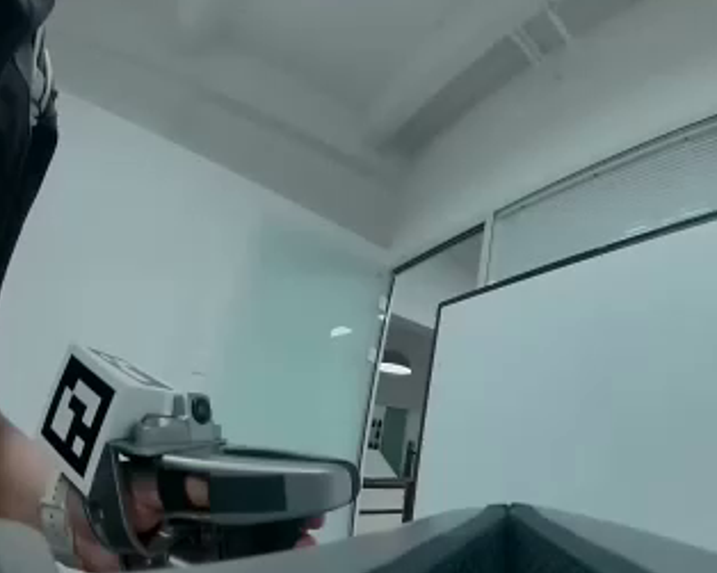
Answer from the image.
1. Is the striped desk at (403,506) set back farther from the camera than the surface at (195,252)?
This photo doesn't show any striped desk.
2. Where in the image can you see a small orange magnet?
The camera can't see the small orange magnet from here.
3. What distance is the surface at (603,281) from the camera at? (in m)
around 0.59 m
4. Point to the black-framed whiteboard, then give the depth in m.
(686,391), 0.36 m
5. How far is the surface at (208,309) from me, looking through this camera? (in m)
around 1.92 m
